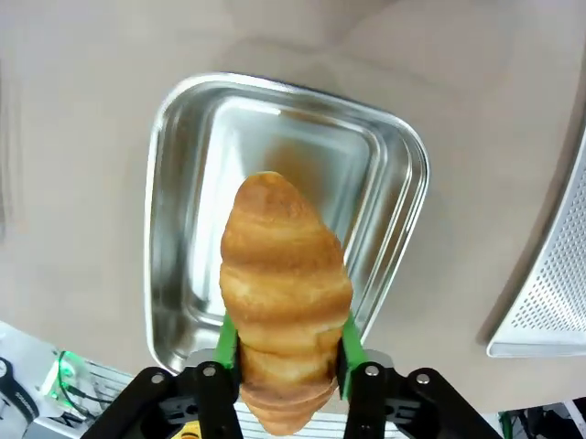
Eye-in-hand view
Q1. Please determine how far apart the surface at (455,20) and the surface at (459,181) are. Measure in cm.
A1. 10.5 cm

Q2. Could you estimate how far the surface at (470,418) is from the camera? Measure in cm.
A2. 7.2 cm

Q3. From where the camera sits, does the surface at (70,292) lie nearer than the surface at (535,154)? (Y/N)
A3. N

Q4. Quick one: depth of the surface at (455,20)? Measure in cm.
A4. 15.5 cm

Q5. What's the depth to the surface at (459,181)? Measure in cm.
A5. 20.0 cm

